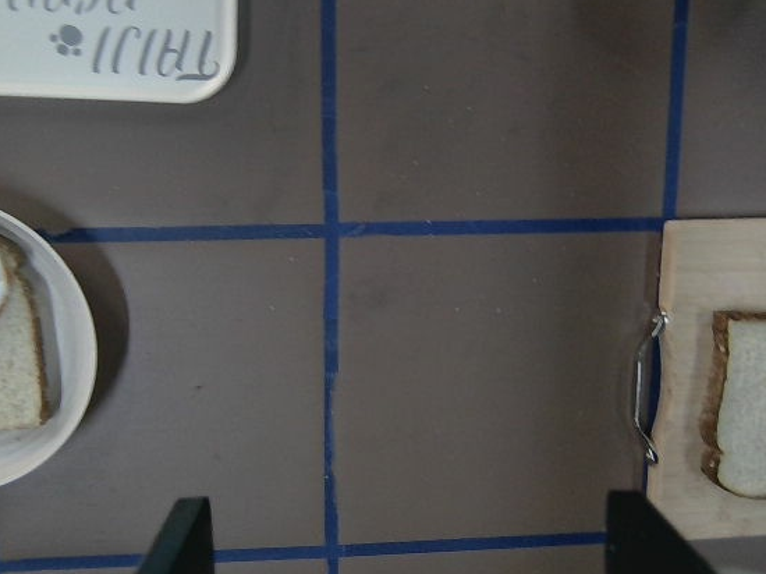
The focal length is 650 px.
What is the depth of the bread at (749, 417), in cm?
48.4
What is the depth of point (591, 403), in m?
0.472
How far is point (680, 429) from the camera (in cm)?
46.9
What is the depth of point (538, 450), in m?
0.475
